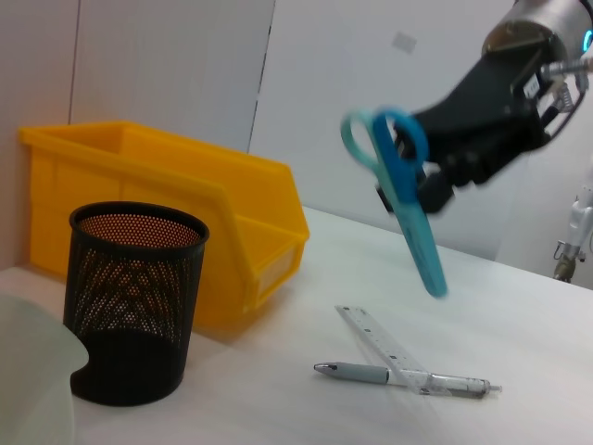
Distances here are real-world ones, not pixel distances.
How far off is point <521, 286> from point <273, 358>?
417 mm.

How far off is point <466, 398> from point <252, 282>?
186 mm.

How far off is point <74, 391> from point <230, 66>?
516 mm.

